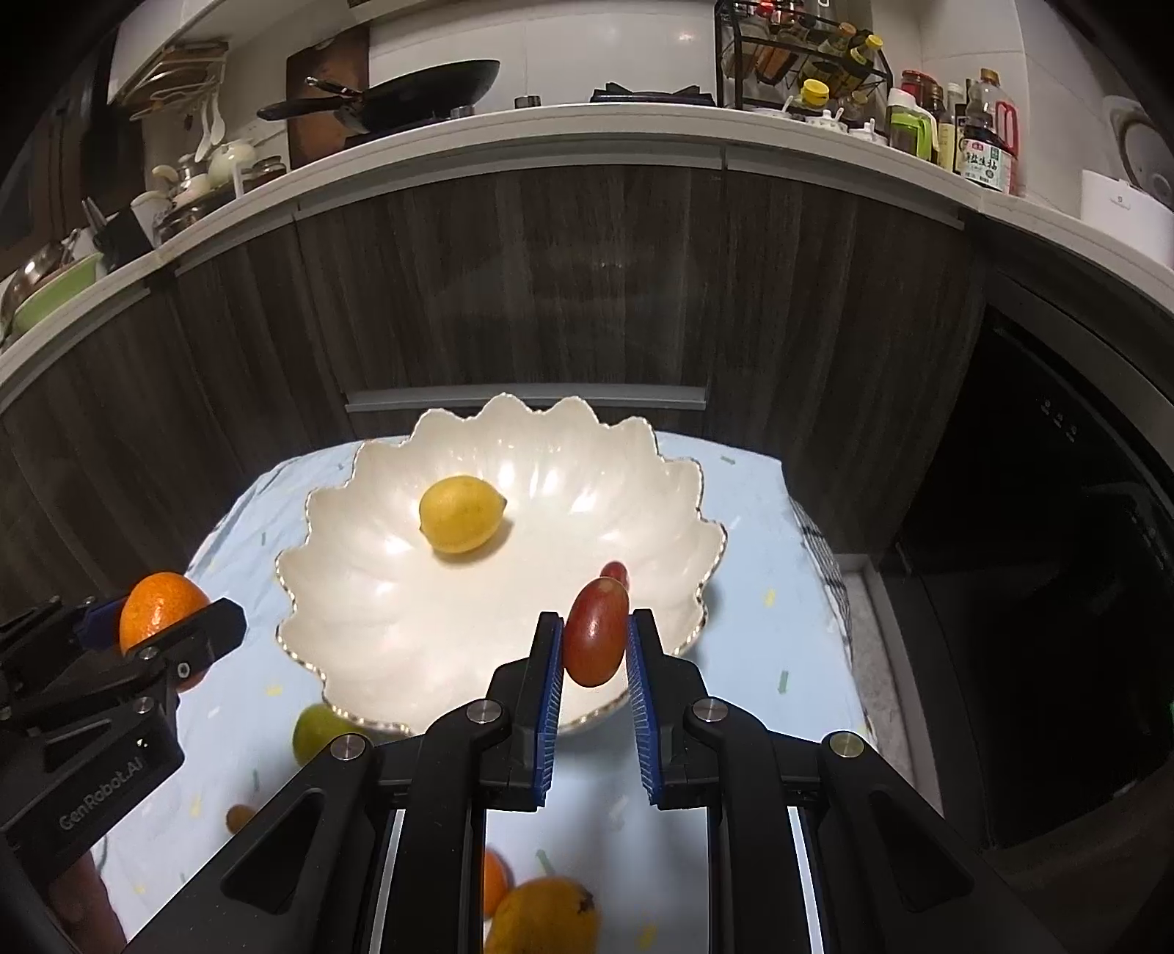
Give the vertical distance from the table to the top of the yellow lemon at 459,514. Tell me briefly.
It reaches 7 cm.
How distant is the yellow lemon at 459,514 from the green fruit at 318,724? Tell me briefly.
Estimated: 17 cm.
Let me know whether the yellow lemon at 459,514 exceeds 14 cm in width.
No
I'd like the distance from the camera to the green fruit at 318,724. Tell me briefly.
19 cm.
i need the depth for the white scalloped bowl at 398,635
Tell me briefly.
27 cm, roughly.
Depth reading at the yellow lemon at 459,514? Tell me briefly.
The depth is 30 cm.
